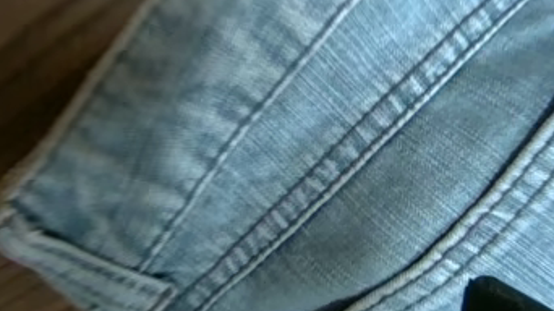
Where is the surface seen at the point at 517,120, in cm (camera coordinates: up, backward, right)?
(1.1, -16.9, 7.4)

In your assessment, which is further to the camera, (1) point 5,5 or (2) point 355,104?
(2) point 355,104

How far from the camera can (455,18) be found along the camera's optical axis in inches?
6.28

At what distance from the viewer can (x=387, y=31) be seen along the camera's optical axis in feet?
0.508

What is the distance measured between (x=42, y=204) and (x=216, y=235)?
0.051 meters

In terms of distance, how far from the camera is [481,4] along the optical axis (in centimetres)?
16.0

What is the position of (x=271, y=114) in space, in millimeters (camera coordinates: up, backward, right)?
(12, -153, -2)

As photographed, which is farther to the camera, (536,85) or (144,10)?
(536,85)

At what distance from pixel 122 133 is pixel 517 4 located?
12.4 cm

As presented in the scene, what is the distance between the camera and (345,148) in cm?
16.2

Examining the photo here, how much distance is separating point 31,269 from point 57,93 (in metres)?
0.055

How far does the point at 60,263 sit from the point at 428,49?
125mm

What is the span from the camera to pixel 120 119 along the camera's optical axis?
5.69 inches

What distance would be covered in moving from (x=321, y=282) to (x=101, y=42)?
0.321 feet

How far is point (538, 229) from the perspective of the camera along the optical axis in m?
0.177

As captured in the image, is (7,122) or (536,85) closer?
(7,122)

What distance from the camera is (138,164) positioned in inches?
5.81

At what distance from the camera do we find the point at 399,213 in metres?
0.168

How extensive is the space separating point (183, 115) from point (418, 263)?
0.087 meters

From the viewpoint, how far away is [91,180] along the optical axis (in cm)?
14.7

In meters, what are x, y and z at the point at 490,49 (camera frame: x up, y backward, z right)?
(0.033, -0.165, 0.065)
